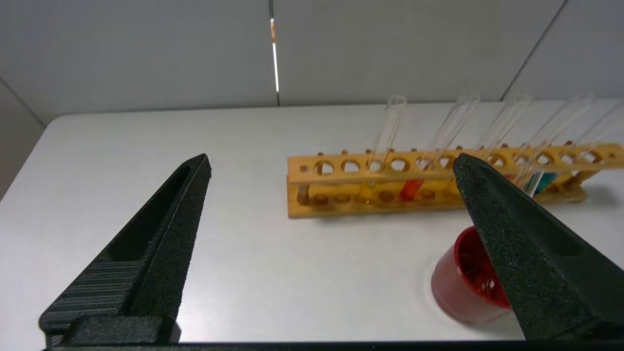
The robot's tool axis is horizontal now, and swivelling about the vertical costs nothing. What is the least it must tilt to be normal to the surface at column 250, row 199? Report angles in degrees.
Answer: 90°
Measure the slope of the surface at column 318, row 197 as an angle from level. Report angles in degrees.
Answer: 4°
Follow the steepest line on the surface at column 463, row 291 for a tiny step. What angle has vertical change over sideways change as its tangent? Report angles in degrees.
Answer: 87°
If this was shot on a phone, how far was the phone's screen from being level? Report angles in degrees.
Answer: 37°
